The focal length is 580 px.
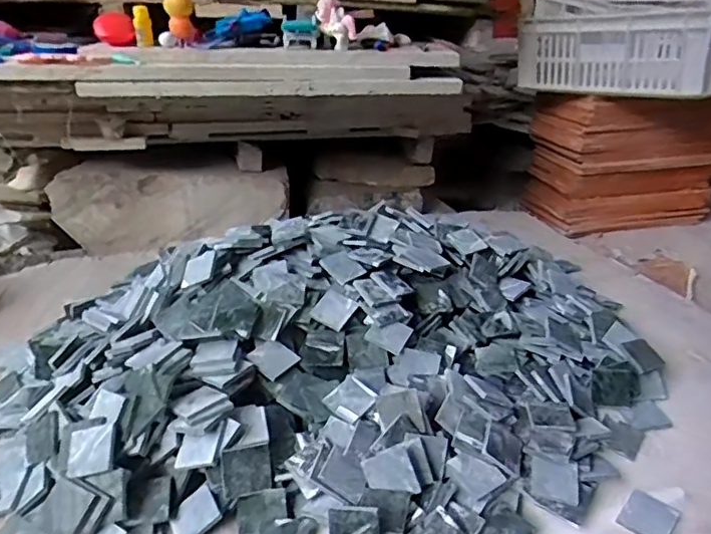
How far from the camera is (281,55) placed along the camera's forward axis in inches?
37.94

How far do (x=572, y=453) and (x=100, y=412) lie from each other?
509 mm

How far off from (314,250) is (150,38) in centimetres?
44.4

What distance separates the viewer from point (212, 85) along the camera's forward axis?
91.0 centimetres

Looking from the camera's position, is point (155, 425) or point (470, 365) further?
point (470, 365)

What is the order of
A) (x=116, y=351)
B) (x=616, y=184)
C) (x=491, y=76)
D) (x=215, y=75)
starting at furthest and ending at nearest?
1. (x=491, y=76)
2. (x=616, y=184)
3. (x=215, y=75)
4. (x=116, y=351)

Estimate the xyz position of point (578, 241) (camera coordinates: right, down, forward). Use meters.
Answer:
(0.510, -0.059, 1.297)

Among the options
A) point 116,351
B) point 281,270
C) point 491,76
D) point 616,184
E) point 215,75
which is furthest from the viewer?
point 491,76

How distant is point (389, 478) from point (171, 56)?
717mm

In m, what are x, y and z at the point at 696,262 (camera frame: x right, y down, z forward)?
(0.723, -0.010, 1.181)

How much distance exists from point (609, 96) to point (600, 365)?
752 millimetres

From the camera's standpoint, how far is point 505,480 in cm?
60.1

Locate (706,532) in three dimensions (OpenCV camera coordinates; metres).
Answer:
(0.354, 0.268, 0.556)

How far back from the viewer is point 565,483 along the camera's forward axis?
1.919 ft

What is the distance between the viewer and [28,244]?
1251 mm

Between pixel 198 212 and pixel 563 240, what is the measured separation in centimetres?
79.8

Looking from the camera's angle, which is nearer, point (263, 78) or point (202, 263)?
point (202, 263)

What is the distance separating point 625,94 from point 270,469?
104.3cm

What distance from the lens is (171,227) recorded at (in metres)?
1.204

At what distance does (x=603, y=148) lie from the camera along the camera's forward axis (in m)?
1.290

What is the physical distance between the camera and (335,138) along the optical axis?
1.340 meters

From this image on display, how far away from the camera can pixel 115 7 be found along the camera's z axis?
976mm

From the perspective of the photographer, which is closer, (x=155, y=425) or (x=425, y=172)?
(x=155, y=425)
